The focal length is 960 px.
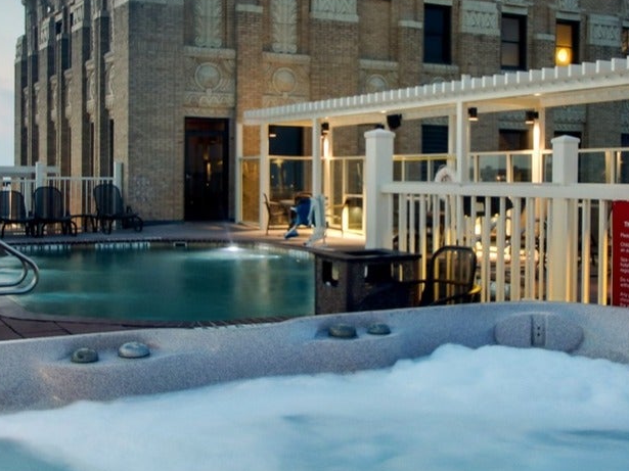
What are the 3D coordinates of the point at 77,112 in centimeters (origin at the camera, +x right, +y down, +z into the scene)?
(-563, -296, 2311)

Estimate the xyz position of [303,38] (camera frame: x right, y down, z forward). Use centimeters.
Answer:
(-25, -443, 2126)

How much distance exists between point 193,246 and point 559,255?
1048 cm

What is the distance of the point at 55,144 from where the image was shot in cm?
2545

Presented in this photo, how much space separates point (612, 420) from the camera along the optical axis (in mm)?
4550

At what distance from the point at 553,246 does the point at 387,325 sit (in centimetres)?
136

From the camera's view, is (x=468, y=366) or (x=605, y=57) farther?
(x=605, y=57)

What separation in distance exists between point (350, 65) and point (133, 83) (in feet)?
16.6

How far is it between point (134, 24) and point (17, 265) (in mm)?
8202

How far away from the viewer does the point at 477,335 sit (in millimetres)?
5408

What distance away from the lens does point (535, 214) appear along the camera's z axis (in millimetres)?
6158

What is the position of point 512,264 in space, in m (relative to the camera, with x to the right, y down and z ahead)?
(1.31, 0.18, 6.34)

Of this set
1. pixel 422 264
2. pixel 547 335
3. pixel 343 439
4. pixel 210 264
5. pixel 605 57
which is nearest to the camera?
pixel 343 439

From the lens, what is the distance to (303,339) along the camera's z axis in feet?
16.8

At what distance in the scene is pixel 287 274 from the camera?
1261 cm

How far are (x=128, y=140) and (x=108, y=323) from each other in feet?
43.5

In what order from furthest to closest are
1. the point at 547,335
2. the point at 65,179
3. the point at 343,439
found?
1. the point at 65,179
2. the point at 547,335
3. the point at 343,439

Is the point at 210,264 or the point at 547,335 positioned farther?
the point at 210,264

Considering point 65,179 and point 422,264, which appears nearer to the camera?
point 422,264

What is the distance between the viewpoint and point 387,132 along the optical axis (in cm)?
726

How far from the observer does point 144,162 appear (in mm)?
19853

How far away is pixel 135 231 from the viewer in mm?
17831

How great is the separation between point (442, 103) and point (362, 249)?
9647 millimetres
